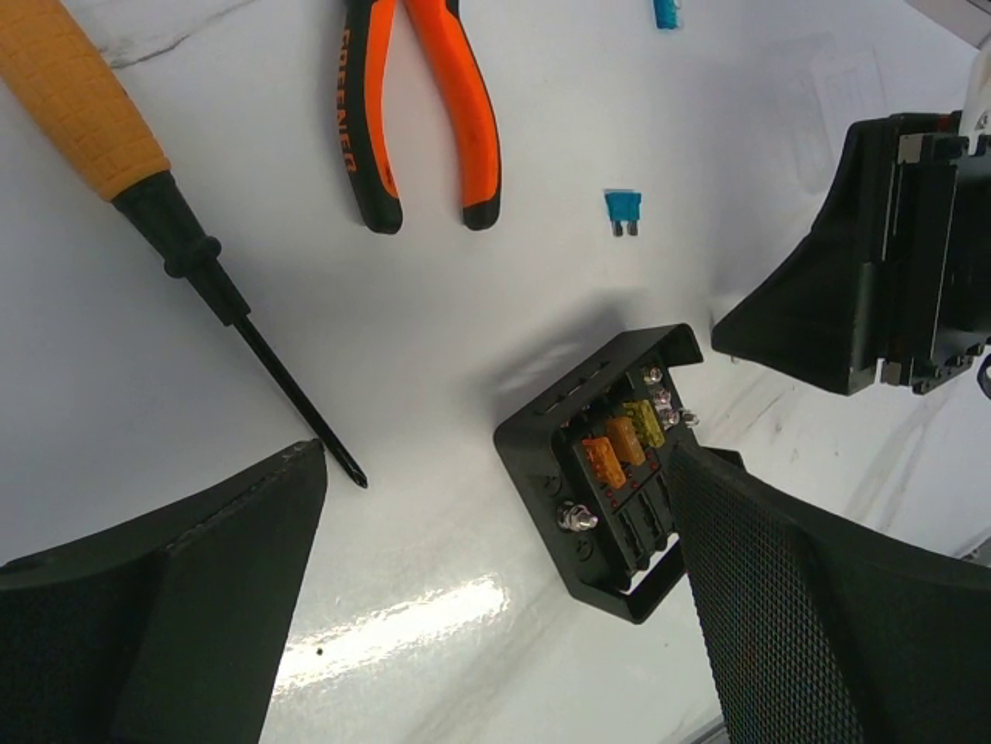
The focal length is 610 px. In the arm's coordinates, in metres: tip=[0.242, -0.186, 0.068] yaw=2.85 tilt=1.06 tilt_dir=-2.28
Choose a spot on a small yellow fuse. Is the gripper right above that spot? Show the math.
Small yellow fuse: pixel (621, 430)
Where the gripper would land: (371, 436)
Offset right in the image ≈ 0.081 m
Offset up in the image ≈ 0.000 m
Image right, in the arm's axes = (cos(yaw), sin(yaw)) = (cos(2.85), sin(2.85)) = (-0.958, 0.287)
Image up, in the arm's axes = (-sin(yaw), cos(yaw)) = (-0.287, -0.958)
Move = offset right · image right + offset up · image up = 0.081 · (-0.958, 0.287) + 0.000 · (-0.287, -0.958) = (-0.078, 0.023) m
Goal = tip + move = (0.242, -0.186) + (-0.078, 0.023) = (0.164, -0.163) m
Distance to move = √((-0.078)² + 0.023²) = 0.081 m
Lined up (within 0.02 m)? 0.081 ≥ 0.02, so no
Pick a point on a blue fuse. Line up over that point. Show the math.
Blue fuse: pixel (624, 202)
Where the gripper would land: (371, 436)
Offset right in the image ≈ 0.116 m
Offset up in the image ≈ 0.097 m
Image right, in the arm's axes = (cos(yaw), sin(yaw)) = (cos(2.85), sin(2.85)) = (-0.958, 0.287)
Image up, in the arm's axes = (-sin(yaw), cos(yaw)) = (-0.287, -0.958)
Move = offset right · image right + offset up · image up = 0.116 · (-0.958, 0.287) + 0.097 · (-0.287, -0.958) = (-0.139, -0.060) m
Goal = tip + move = (0.242, -0.186) + (-0.139, -0.060) = (0.103, -0.246) m
Distance to move = √((-0.139)² + (-0.060)²) = 0.151 m
Lined up to begin with (within 0.02 m)? 0.151 ≥ 0.02, so no
